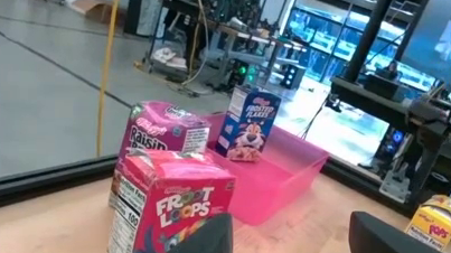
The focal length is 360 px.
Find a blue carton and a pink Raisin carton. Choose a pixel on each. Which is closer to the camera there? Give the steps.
Blue carton: at (247, 124), depth ≈ 61.2 cm
Pink Raisin carton: at (166, 129), depth ≈ 33.5 cm
Depths: 33.5 < 61.2
Closer to the camera: pink Raisin carton
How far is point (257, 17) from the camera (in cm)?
455.9
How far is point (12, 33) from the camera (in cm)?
400.7
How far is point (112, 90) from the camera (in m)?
3.49
